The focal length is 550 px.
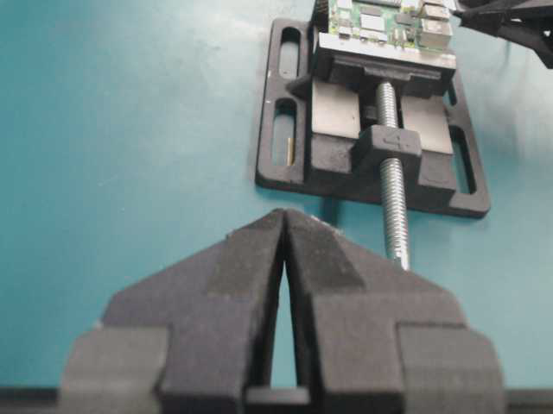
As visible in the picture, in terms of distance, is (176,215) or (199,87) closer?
(176,215)

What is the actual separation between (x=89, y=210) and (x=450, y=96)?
306mm

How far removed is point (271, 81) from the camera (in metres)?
0.432

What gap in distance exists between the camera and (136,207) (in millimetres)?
346

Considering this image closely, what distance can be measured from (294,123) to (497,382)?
362 mm

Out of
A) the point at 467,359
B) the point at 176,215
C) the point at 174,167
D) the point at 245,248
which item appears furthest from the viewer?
the point at 174,167

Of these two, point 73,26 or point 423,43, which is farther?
point 73,26

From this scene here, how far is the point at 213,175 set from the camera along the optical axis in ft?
1.224

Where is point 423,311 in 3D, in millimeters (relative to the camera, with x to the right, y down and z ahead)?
(22, 15, 78)

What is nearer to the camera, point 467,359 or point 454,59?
point 467,359

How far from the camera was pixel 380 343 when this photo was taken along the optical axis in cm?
7.2

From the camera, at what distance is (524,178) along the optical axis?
423mm

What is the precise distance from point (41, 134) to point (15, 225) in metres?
0.076

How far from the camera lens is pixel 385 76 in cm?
39.1

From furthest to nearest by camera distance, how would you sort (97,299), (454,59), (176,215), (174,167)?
(454,59) > (174,167) > (176,215) > (97,299)

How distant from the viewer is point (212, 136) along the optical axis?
0.396 m

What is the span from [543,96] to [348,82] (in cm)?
21.1

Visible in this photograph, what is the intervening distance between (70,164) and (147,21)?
172 mm

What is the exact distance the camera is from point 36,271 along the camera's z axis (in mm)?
308

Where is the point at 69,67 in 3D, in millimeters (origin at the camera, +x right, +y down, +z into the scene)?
(-150, -104, 417)

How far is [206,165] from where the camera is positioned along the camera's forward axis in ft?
1.240

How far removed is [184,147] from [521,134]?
0.915 ft

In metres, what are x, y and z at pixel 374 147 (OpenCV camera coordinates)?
(0.066, -0.034, 0.337)
